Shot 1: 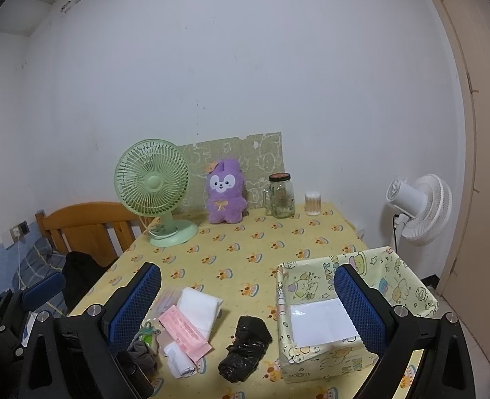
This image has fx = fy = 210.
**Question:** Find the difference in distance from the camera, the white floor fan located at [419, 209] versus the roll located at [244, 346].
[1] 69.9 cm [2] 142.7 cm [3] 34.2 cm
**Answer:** 3

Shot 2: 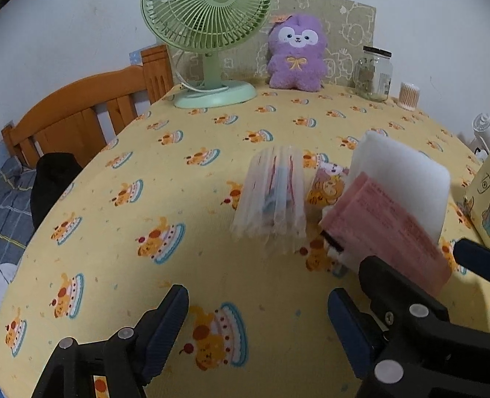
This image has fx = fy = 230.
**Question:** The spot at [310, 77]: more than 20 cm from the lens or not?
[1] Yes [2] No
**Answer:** 1

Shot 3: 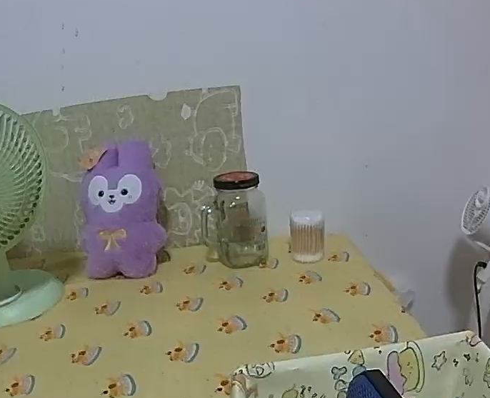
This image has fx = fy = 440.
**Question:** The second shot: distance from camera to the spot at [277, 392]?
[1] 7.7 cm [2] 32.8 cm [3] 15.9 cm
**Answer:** 1

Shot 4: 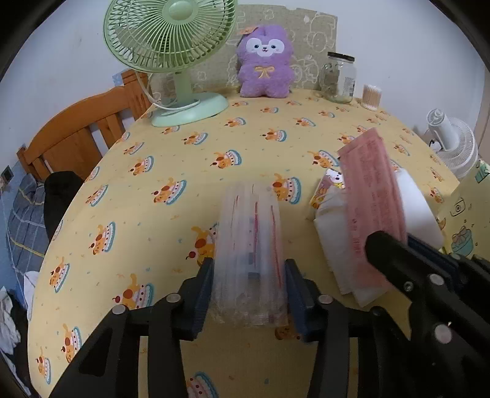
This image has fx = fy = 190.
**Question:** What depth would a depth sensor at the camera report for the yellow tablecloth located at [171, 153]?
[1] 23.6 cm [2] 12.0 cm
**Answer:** 1

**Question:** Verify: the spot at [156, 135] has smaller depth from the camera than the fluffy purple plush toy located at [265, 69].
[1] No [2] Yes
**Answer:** 2

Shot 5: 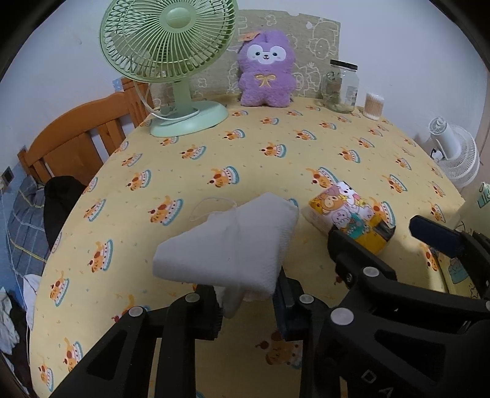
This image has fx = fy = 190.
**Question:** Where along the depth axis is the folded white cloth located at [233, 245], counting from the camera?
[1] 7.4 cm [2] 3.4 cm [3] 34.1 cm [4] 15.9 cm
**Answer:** 1

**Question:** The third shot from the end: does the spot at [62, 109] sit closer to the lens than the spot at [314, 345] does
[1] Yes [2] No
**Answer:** 2

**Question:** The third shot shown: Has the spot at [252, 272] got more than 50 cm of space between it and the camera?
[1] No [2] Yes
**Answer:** 2

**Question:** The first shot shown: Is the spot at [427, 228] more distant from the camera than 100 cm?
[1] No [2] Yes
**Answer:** 1

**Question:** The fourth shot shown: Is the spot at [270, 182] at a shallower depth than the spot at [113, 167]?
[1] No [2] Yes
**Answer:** 2

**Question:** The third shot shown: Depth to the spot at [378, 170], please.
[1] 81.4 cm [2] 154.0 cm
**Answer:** 1

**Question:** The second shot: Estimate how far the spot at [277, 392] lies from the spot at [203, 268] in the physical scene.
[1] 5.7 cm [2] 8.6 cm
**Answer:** 2

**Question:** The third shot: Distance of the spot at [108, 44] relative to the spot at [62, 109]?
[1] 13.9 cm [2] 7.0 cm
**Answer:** 1

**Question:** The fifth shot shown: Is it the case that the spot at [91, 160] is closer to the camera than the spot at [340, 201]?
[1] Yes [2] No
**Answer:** 2

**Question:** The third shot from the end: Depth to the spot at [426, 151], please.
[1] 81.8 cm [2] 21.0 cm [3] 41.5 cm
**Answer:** 1

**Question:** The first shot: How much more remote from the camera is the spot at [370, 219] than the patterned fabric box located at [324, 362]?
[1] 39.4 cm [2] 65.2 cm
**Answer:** 2

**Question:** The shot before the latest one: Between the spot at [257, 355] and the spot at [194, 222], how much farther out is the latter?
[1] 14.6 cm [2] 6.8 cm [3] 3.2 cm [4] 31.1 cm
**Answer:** 2

